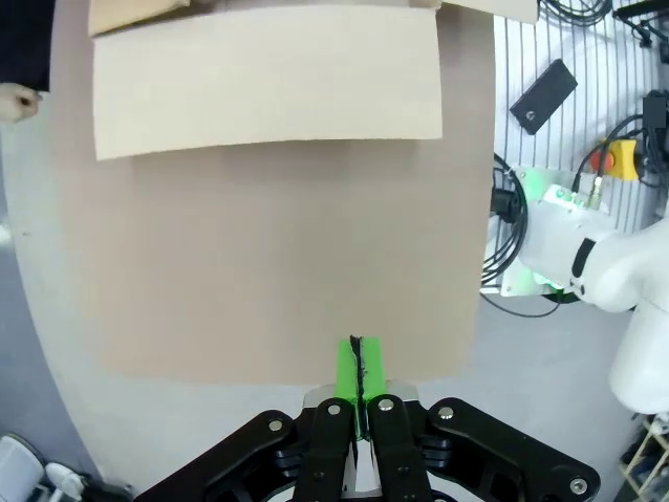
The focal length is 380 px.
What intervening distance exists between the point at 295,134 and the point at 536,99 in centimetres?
46.2

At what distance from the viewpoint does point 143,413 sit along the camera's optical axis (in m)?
1.60

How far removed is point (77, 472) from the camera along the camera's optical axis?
69.79 inches

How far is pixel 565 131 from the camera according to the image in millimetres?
576

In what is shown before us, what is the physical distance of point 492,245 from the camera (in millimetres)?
617

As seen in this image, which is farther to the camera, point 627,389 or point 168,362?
point 168,362

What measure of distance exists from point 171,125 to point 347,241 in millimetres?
253

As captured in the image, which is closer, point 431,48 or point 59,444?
point 431,48

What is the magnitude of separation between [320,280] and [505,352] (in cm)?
133.4

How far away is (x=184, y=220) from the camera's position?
456 mm

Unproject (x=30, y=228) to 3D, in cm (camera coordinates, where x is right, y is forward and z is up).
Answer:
(-136.0, 131.3, 10.2)

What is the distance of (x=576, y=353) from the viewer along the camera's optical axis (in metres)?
1.53

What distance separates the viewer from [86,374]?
60.38 inches

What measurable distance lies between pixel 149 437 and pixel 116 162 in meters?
1.78

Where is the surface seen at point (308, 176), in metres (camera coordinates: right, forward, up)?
(-0.031, 0.448, 0.089)

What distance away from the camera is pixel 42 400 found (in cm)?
159.8

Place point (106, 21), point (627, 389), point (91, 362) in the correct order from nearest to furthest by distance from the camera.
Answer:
point (106, 21) < point (627, 389) < point (91, 362)

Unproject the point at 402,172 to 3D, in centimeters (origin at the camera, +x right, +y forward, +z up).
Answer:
(8.2, 45.0, 9.6)

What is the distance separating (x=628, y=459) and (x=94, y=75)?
11.594 feet

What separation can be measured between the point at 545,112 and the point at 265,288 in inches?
21.16

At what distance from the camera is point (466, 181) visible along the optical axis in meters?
0.46

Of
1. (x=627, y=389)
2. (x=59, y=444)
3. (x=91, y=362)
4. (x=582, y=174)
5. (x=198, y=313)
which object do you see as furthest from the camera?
(x=59, y=444)

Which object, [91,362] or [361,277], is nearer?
[361,277]
